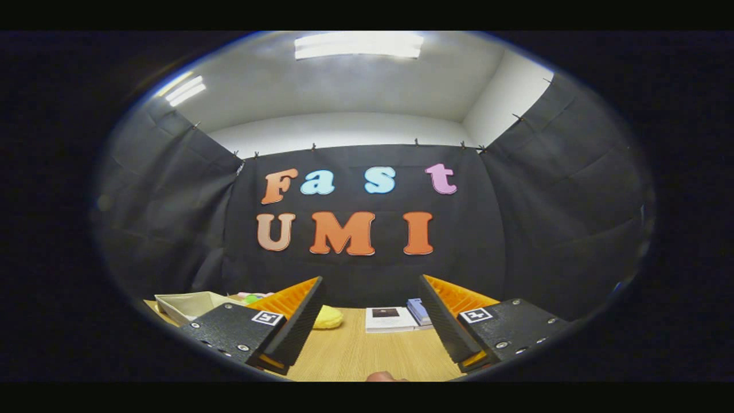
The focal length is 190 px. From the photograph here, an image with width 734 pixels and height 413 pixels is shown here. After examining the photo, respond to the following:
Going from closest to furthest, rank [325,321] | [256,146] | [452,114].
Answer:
[325,321]
[256,146]
[452,114]

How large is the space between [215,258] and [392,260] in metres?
1.098

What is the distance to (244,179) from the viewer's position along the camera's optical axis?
3.346 ft

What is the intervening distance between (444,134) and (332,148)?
1678 mm

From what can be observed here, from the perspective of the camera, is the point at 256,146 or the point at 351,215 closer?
the point at 351,215

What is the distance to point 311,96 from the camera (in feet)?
5.553

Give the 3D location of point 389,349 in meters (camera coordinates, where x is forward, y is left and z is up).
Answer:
(0.362, -0.045, -0.403)

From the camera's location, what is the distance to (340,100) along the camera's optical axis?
71.98 inches

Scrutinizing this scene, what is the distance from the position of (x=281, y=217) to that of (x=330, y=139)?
1.327 meters

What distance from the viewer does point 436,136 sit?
205.4 cm

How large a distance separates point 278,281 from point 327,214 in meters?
0.506

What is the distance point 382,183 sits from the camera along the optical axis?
1.017 m

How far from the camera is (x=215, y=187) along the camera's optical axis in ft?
2.765

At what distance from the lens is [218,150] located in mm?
811

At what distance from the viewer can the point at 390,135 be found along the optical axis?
1.979 m

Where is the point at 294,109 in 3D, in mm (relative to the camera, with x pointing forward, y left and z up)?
(1840, 963, 1490)

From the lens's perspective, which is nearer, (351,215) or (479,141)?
(351,215)
